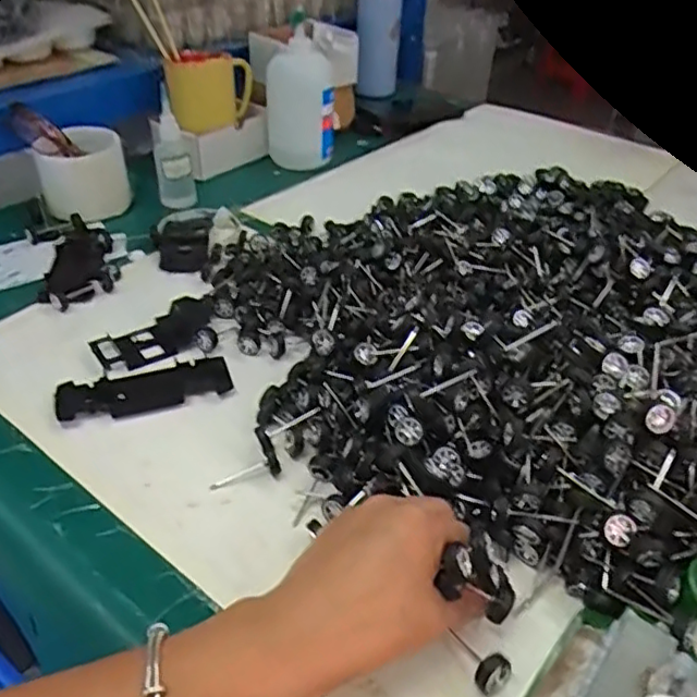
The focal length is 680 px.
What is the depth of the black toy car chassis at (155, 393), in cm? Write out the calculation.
Edge pixels: (54, 407), (230, 376)
True size: about 13.5 cm
Size in the image = sqrt((230 - 54)^2 + (407 - 376)^2) = 179 px
Distance = focal length * true size / size in the image = 680 * 13.5 / 179 = 51.3 cm
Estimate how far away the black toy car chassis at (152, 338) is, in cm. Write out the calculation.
Edge pixels: (88, 345), (213, 314)
True size: about 10.6 cm
Size in the image = sqrt((213 - 88)^2 + (345 - 314)^2) = 129 px
Distance = focal length * true size / size in the image = 680 * 10.6 / 129 = 55.9 cm
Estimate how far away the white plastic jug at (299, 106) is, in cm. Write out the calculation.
Edge pixels: (299, 25), (304, 171)
True size: about 17.6 cm
Size in the image = sqrt((304 - 299)^2 + (171 - 25)^2) = 146 px
Distance = focal length * true size / size in the image = 680 * 17.6 / 146 = 82.0 cm
